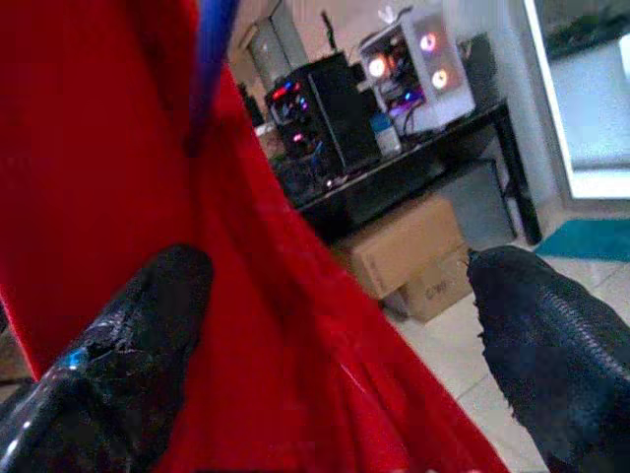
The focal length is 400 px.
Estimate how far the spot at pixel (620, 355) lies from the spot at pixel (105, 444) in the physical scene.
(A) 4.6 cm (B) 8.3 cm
B
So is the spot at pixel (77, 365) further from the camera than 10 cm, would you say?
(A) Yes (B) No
B
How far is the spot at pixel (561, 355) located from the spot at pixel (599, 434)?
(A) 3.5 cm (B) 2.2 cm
B
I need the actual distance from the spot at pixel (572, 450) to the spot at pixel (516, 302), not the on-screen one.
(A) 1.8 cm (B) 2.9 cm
B
